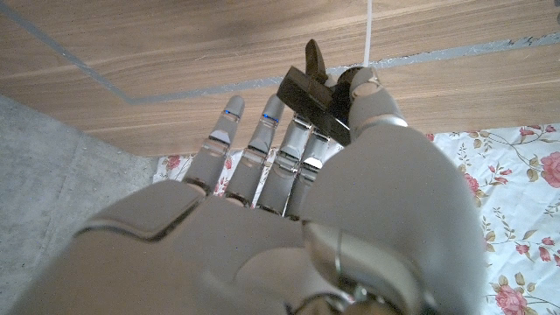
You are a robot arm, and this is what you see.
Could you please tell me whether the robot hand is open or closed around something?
The hand is partly closed, with a dark object held between its thumb and fingers.

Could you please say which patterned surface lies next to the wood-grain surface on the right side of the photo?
A white surface with a pink and red floral pattern lies next to the wood-grain surface.

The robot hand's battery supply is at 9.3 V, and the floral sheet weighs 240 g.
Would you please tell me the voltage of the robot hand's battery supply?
The robot hand's battery supply is at 9.3 V.

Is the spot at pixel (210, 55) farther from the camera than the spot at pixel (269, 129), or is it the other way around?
That's the spot at pixel (210, 55).

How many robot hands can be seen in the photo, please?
There is one robot hand in view.

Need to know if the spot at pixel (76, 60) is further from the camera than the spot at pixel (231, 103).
Yep

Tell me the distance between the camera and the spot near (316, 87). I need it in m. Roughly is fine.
Looks like 0.12m.

